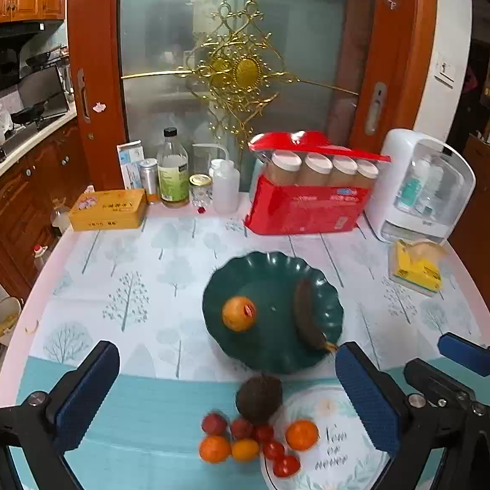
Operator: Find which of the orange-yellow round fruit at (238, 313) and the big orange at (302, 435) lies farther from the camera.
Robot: The orange-yellow round fruit
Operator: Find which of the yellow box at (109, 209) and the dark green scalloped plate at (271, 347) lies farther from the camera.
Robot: The yellow box
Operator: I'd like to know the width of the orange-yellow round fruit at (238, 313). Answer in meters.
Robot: 0.050m
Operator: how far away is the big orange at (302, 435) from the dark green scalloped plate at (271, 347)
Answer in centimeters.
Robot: 14.9cm
